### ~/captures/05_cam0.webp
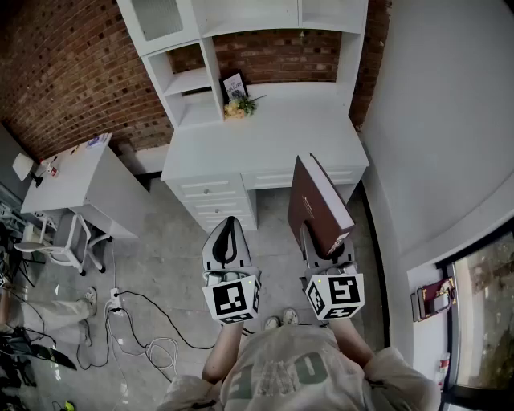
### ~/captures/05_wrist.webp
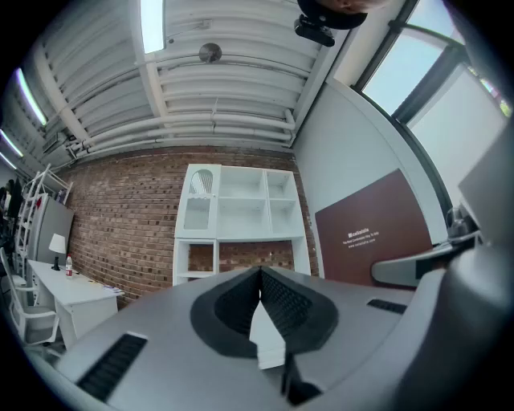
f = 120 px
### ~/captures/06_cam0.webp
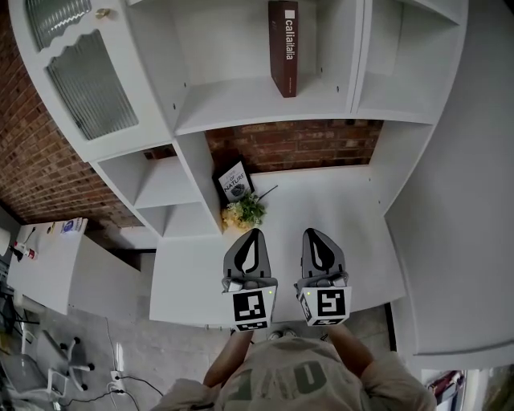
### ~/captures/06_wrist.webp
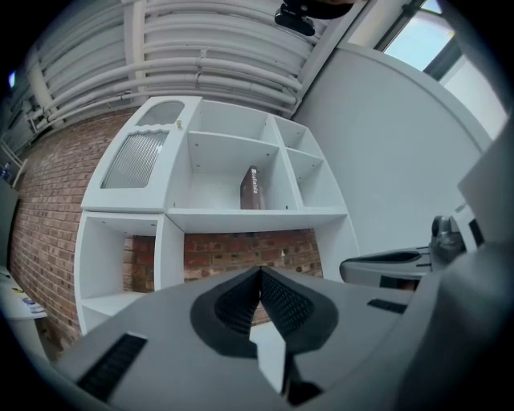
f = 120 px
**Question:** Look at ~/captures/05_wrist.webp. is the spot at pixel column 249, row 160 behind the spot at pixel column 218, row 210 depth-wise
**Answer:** Yes.

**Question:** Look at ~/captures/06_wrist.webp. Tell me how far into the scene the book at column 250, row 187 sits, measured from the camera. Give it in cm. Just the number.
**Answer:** 47.3

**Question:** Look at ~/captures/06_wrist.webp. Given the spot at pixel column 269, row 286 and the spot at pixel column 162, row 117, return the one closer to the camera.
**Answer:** spot at pixel column 269, row 286

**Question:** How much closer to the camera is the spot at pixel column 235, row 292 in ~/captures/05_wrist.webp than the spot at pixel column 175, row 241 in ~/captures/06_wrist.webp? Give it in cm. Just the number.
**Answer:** 25.4

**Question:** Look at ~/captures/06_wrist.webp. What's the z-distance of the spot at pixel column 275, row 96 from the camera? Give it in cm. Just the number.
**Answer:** 96.1

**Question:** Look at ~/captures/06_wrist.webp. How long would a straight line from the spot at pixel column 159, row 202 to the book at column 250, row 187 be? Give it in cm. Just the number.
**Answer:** 31.7

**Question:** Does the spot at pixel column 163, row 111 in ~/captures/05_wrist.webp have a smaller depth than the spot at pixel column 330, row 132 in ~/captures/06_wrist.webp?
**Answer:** No.

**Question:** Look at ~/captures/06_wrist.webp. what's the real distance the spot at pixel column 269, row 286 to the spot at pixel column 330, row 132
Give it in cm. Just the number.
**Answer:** 127.9

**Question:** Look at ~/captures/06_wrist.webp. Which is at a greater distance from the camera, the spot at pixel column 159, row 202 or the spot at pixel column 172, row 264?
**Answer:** spot at pixel column 172, row 264

